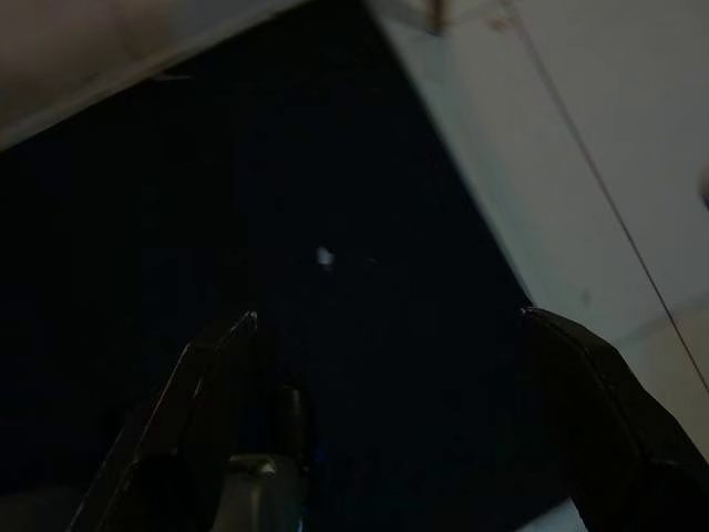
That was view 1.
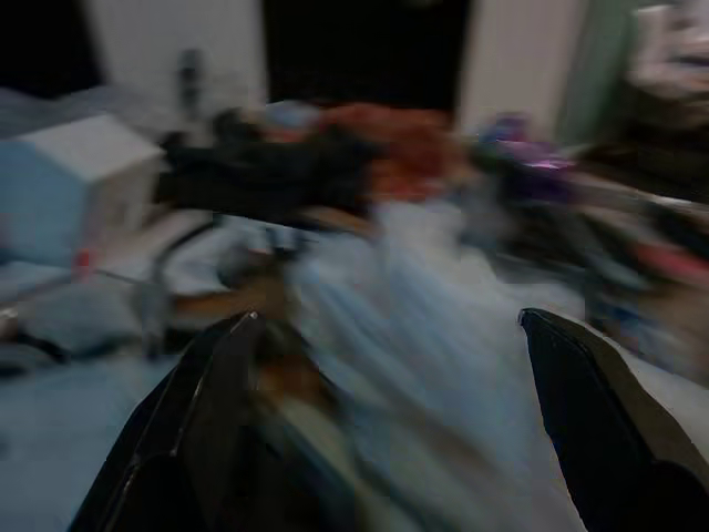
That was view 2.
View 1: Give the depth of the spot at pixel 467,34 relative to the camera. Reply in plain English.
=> Around 70.8 cm.
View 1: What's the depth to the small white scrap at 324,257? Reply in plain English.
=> 66.8 cm, roughly.
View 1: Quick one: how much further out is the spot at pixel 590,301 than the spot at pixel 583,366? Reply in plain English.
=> Just about 58.1 cm.
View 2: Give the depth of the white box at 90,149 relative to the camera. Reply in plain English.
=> Estimated at 27.9 cm.
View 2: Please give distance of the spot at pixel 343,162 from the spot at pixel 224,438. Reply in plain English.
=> Somewhere around 33.0 cm.
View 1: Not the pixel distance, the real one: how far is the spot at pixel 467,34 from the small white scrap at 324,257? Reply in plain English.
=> 41.9 cm
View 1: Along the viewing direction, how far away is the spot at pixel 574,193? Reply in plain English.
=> Maybe 68.1 cm.
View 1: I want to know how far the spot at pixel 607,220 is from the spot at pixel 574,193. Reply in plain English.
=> About 6.3 cm, straight-line.
